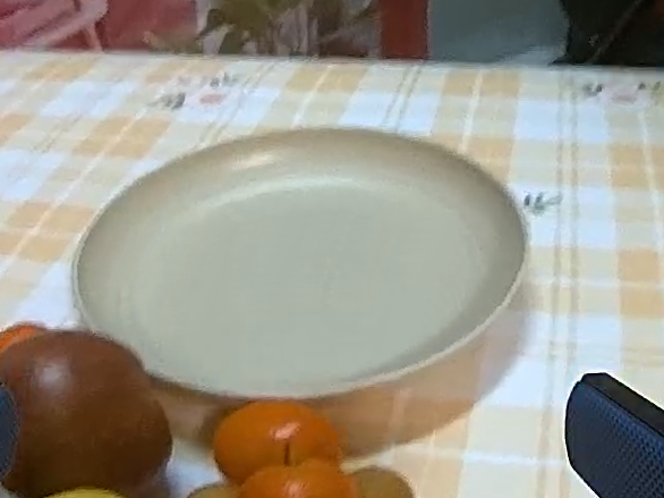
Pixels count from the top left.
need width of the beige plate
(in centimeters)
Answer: Around 19.4 cm
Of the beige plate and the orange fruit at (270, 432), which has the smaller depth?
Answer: The orange fruit
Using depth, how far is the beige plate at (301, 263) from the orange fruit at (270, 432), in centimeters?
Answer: Around 13.0 cm
